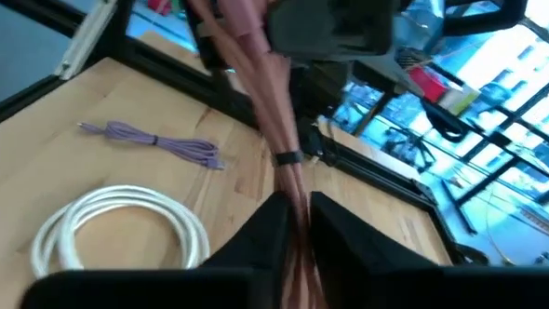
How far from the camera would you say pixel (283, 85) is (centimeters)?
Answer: 11.0 centimeters
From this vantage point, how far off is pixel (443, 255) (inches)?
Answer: 22.6 inches
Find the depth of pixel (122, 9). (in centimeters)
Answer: 45.8 centimeters
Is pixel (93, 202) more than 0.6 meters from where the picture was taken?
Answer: no
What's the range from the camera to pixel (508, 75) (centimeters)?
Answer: 342.1 centimeters
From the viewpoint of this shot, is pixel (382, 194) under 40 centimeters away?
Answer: no
